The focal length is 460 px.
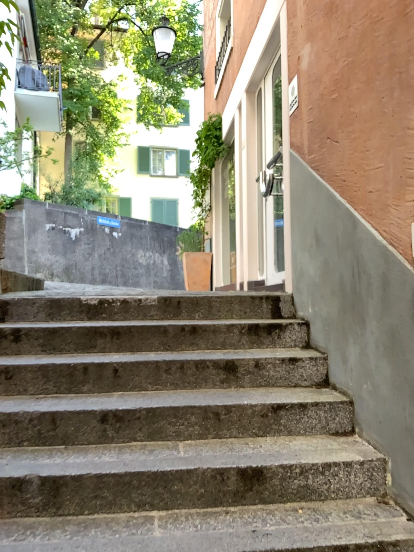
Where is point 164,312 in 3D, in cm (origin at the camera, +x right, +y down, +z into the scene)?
(-28, 24, 293)

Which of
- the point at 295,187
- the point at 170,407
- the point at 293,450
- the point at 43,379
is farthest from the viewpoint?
the point at 295,187

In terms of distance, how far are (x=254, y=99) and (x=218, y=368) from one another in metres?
2.86

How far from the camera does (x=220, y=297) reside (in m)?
3.09

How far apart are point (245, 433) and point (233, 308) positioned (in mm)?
1034

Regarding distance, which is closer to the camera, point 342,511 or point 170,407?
point 342,511

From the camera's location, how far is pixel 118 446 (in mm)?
1963

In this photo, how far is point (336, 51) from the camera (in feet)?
7.77

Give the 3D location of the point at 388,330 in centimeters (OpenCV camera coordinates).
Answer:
(71, 22, 184)

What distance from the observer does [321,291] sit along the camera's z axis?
259 cm

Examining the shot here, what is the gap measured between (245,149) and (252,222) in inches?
30.2

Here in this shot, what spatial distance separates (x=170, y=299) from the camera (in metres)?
3.04

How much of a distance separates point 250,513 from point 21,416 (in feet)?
3.59

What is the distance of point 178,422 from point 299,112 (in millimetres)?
2046

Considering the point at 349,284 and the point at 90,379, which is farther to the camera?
the point at 90,379

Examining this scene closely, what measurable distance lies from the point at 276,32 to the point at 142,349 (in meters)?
2.52

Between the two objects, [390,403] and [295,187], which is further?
[295,187]

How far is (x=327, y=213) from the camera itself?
2484 mm

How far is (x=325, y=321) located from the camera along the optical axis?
2525mm

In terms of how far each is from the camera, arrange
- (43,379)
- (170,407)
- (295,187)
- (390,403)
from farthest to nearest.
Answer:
(295,187), (43,379), (170,407), (390,403)

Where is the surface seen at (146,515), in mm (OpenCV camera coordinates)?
(-224, 880, 1693)

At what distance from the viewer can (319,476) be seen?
1845 millimetres

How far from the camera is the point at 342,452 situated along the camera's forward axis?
1.90 metres
